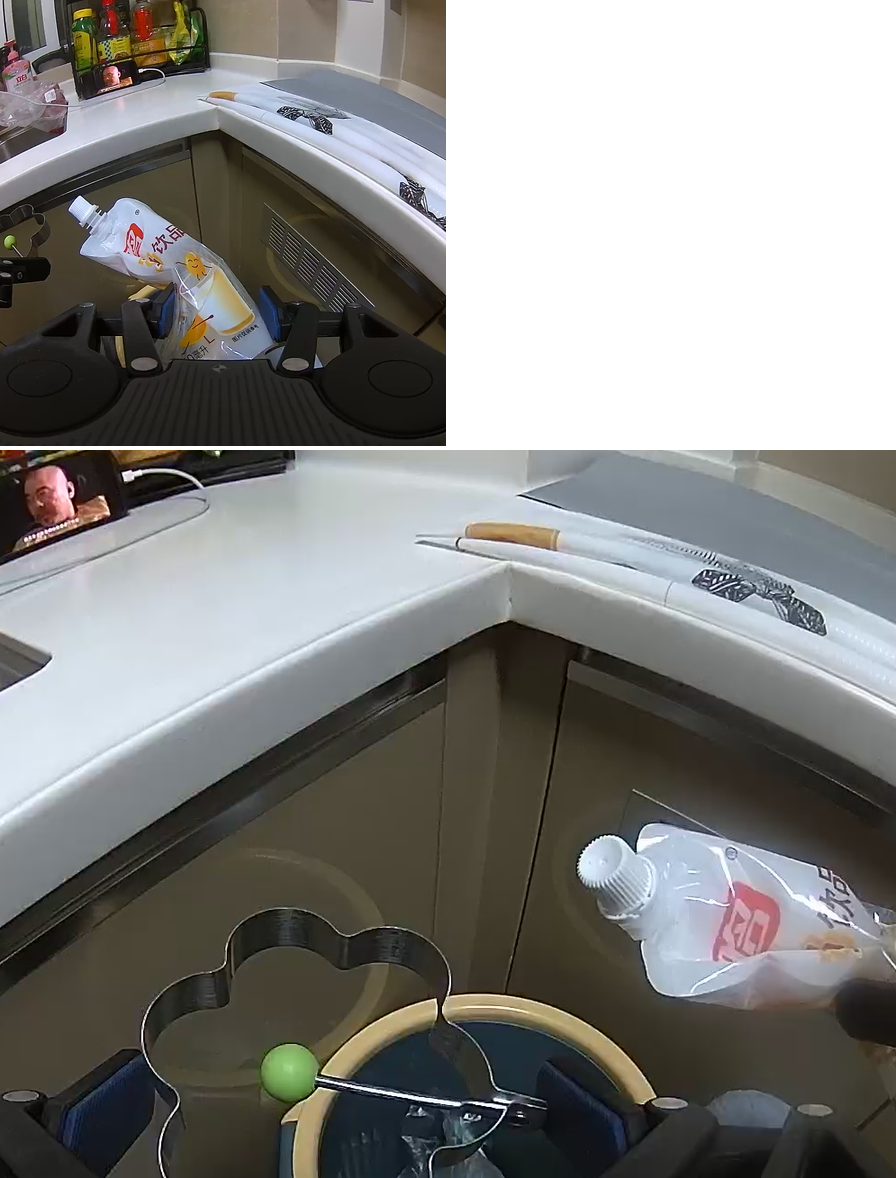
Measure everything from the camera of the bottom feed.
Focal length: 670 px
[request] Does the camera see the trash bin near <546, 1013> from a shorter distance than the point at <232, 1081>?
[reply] No
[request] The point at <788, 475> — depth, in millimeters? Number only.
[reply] 726
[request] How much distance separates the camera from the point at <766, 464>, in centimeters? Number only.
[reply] 73.6
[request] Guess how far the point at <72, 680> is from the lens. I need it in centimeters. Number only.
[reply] 27.5
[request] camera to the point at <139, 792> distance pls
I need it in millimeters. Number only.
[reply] 239
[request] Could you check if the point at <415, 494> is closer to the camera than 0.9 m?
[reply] Yes
